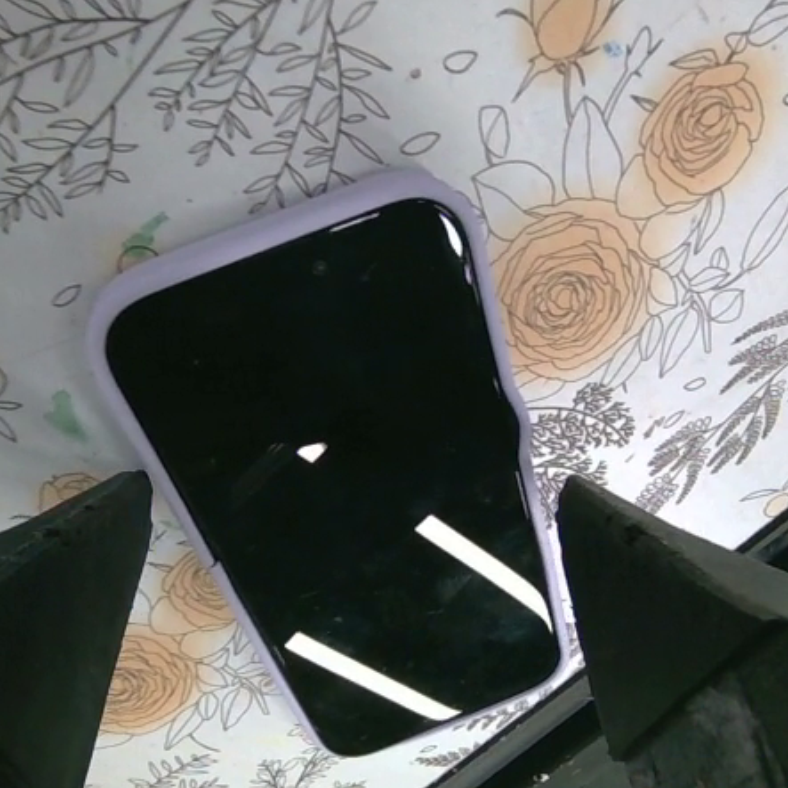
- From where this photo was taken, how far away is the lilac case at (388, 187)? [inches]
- I'd say 4.9in.
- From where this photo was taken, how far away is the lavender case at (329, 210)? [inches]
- I'd say 4.8in.
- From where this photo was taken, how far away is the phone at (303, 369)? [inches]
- I'd say 5.3in.
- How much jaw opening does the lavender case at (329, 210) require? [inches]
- I'd estimate 3.0in.
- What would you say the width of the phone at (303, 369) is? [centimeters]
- I'd estimate 7.5cm.
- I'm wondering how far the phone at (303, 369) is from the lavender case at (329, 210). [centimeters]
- Approximately 3.0cm.
